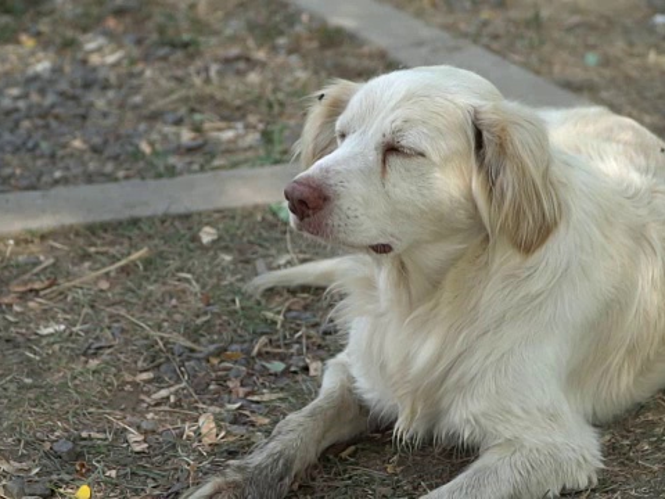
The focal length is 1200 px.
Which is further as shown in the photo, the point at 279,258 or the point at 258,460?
the point at 279,258

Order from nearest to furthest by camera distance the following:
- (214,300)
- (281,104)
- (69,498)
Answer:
(69,498)
(214,300)
(281,104)

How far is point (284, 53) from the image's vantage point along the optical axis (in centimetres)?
695

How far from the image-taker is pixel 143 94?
6.43 metres

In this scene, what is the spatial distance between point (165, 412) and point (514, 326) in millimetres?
1199

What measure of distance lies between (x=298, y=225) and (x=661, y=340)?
1.32 meters

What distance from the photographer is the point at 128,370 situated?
413cm

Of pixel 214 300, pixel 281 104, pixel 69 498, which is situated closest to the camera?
pixel 69 498

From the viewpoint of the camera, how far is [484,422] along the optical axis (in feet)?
11.2

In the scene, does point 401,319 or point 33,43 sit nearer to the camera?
point 401,319

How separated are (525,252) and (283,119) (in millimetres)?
3019

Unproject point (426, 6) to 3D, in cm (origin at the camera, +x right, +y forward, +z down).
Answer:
(59, 761, -154)

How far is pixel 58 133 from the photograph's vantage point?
5.97 metres

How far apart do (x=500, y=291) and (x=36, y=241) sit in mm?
2239

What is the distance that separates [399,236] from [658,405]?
3.88 ft

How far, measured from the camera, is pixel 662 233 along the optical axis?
12.5 ft

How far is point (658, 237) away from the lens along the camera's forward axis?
3.77 meters

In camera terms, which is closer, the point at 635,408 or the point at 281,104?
the point at 635,408

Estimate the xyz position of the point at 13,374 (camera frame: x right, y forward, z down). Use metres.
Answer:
(-1.07, 4.04, 0.42)

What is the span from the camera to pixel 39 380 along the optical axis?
402 cm

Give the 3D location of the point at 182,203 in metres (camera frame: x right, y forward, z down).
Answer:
(-0.65, 5.16, -0.20)

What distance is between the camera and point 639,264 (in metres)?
3.66

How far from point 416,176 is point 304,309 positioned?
1418 mm
